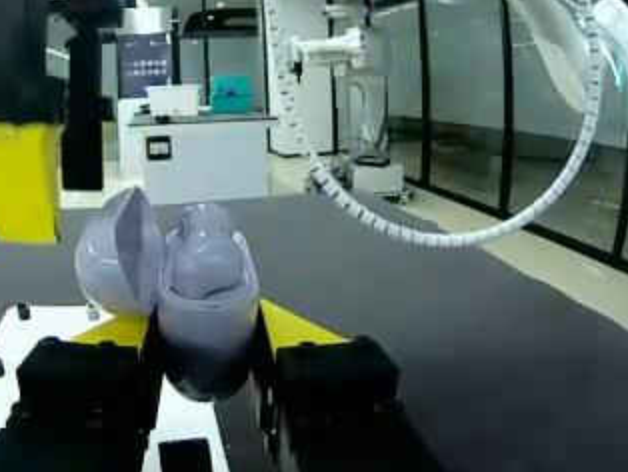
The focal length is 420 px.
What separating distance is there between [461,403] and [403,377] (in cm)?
4.7

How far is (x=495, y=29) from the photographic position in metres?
2.481

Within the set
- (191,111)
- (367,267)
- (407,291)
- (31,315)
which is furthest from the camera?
(191,111)

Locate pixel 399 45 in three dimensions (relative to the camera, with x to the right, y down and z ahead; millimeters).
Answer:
(827, -1653, 3470)

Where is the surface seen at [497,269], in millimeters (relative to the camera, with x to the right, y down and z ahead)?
(200, 44, 431)

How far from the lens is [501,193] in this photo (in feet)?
8.895

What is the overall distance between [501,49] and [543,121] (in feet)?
1.917

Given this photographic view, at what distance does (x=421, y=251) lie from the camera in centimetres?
49.1

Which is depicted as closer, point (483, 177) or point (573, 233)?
point (573, 233)

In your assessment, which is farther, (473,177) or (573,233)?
(473,177)

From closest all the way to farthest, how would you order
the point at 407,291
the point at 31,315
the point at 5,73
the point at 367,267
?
1. the point at 5,73
2. the point at 31,315
3. the point at 407,291
4. the point at 367,267

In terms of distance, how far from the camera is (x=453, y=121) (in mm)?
3080

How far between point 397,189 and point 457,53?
1.137m

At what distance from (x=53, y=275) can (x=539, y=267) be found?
7.093 ft

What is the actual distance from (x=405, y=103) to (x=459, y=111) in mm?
695

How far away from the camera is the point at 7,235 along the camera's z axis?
0.333 ft

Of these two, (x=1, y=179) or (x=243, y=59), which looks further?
(x=243, y=59)

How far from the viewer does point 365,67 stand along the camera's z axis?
296.1 cm

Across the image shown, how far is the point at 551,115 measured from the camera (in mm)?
2259

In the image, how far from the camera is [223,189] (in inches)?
94.65

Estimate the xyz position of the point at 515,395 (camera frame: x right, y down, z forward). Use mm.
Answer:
(134, 108, 240)

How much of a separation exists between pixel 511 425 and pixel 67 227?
571 millimetres

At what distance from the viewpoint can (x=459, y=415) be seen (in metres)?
0.231
